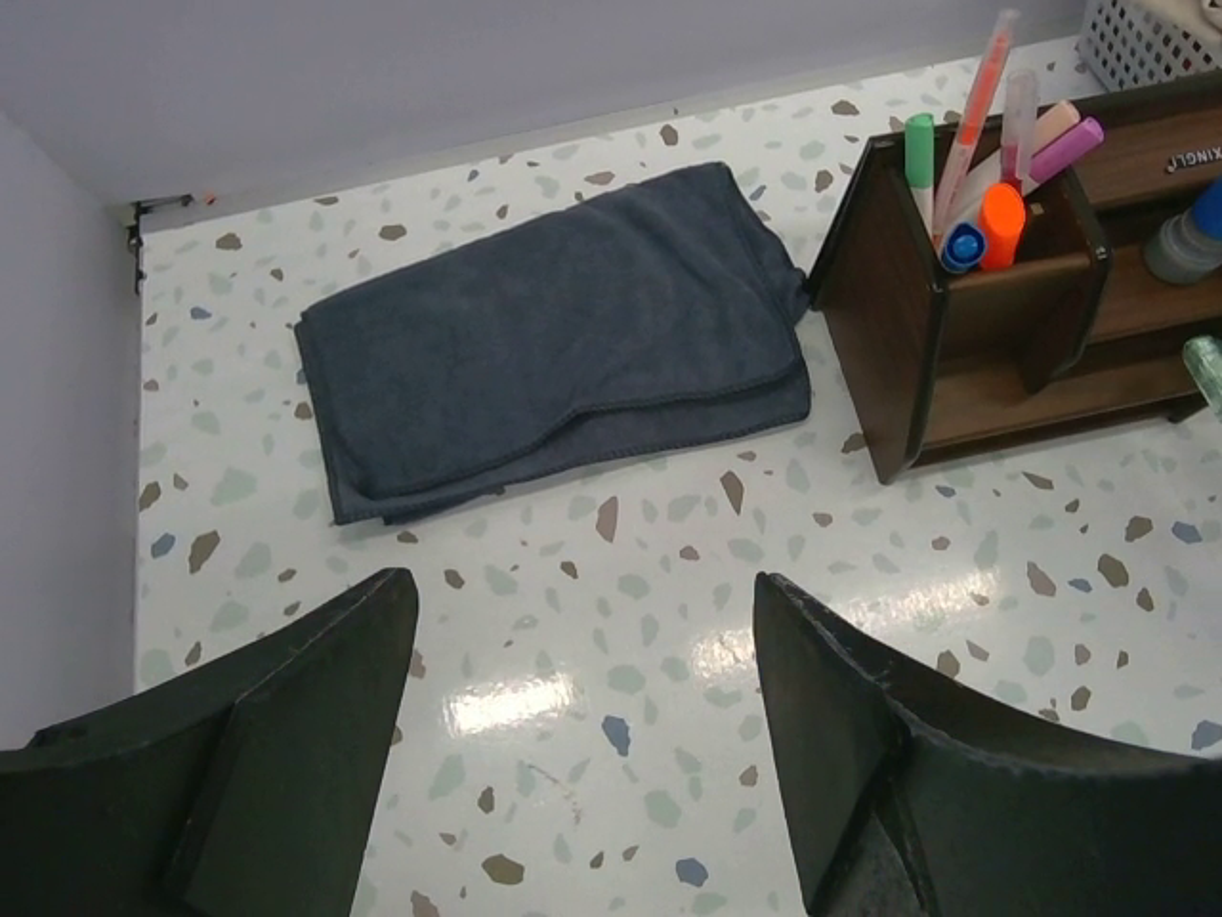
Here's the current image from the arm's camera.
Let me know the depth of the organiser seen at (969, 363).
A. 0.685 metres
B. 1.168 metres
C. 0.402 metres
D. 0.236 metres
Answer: C.
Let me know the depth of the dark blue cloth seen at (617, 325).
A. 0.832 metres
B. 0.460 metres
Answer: B.
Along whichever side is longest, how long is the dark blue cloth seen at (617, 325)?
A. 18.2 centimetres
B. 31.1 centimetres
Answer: B.
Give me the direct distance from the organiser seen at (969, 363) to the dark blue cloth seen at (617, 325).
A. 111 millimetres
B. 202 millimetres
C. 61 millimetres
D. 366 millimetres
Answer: B.
